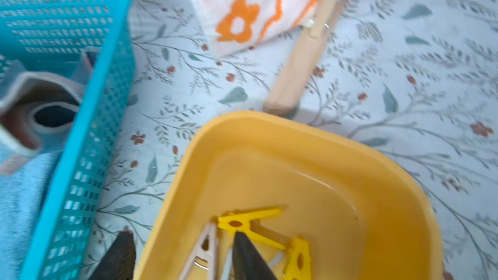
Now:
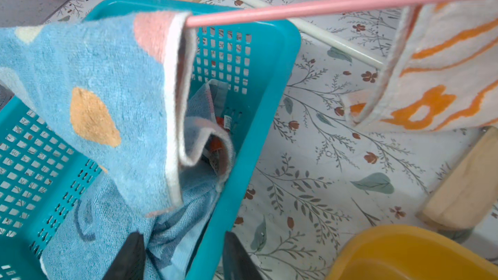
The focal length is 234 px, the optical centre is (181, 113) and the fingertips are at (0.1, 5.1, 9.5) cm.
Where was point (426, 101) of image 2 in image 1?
[236, 13]
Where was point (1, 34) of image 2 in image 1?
out of view
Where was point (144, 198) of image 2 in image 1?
out of view
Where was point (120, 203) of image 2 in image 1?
[5, 183]
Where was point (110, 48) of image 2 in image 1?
out of view
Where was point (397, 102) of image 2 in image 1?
[212, 18]
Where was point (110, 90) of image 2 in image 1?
out of view
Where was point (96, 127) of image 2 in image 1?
out of view
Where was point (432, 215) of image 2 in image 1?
[269, 104]
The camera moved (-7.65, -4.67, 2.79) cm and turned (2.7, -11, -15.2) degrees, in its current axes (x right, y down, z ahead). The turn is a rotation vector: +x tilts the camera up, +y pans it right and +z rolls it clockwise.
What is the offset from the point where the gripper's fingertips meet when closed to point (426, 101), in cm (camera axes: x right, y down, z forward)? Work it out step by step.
Match in image 1: (236, 13)
Lens distortion: small
Corrected for the turn = (236, 13) rotated by (-2.7, 11, 15.2) degrees = (309, 44)
Disparity in x = 309 - 426 = -117 px
Pixels from centre = 309 - 181 = 128 px
Depth = (focal length * move right - pixels from centre * move ahead) / disparity = (234 * (-7.65) - 128 * 2.79) / (-117) = (-1790.1 - 357.12) / (-117) = -2147.22 / (-117) = 18.4 cm
Right of the camera = (x - centre x) * depth / focal length = (426 - 181) * 18.4 / 234 = 19.3 cm
Down from the camera = (y - centre y) * depth / focal length = (101 - 113) * 18.4 / 234 = -0.9 cm
Offset = (right, down, depth) - fingertips = (19.3, -0.9, 18.4) - (0.1, 5.1, 9.5) = (19.2, -6.0, 8.9) cm
Would closing now pinch that exact spot? no
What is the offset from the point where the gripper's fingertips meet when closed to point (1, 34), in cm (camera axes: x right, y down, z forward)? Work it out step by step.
Match in image 1: out of view, so can't triangulate
Depth ~ 19.5 cm
Right of the camera ~ -15.1 cm
Down from the camera ~ -6.1 cm
Offset = (right, down, depth) - fingertips = (-15.1, -6.1, 19.5) - (0.1, 5.1, 9.5) = (-15.2, -11.2, 10.0) cm
Would closing now pinch that exact spot? no
